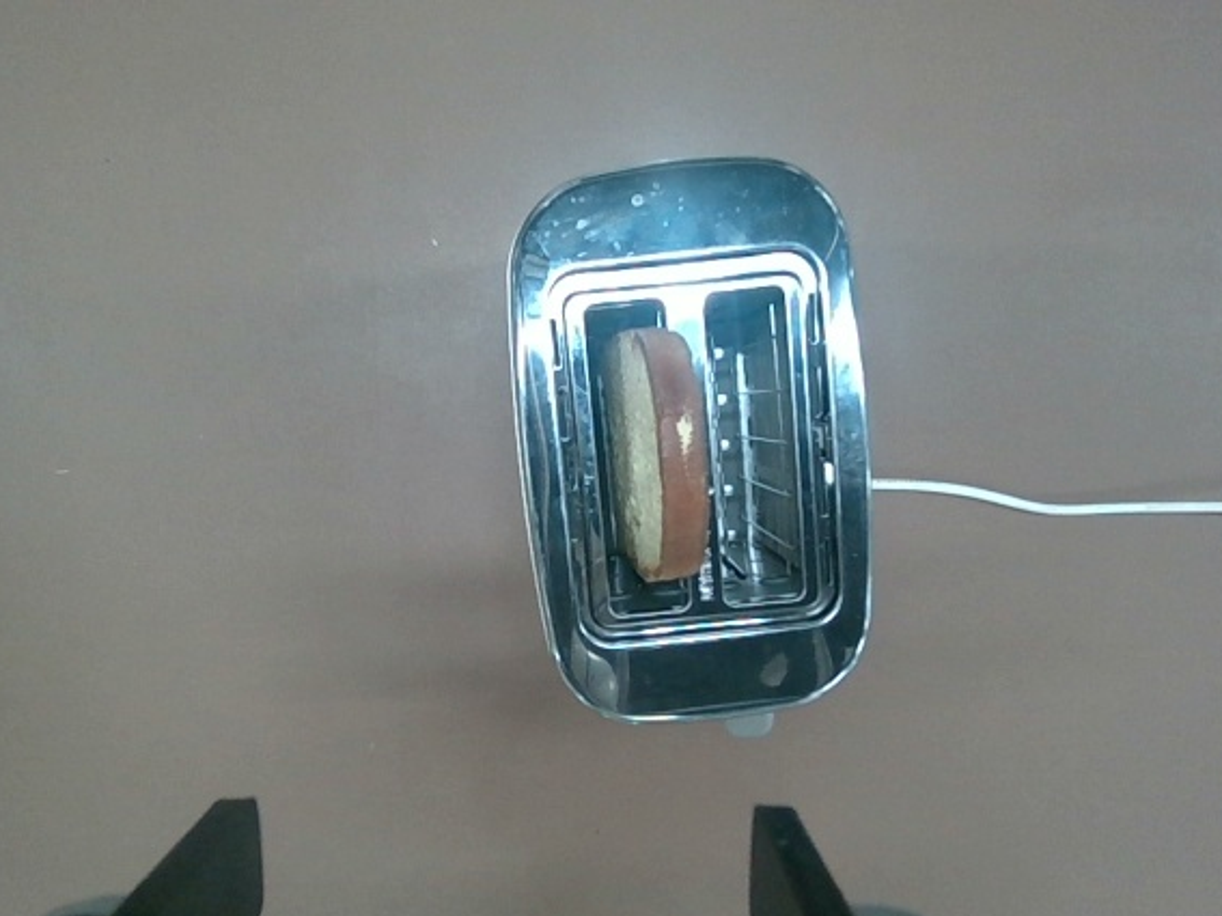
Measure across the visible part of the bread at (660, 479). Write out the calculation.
Real size ~ 10.1 cm
Endpoints: (646, 328), (671, 581)
Size in the image = sqrt((671 - 646)**2 + (581 - 328)**2) = 254 px
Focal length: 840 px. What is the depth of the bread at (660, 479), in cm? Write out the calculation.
Distance from the camera = focal length * real size / size in the image = 840 * 10.1 / 254 = 33.4 cm
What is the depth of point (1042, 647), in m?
0.57
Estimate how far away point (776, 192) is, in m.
0.35
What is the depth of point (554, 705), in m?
0.57
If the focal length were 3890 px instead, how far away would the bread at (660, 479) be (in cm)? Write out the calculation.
Distance from the camera = focal length * real size / size in the image = 3890 * 10.1 / 254 = 154.7 cm
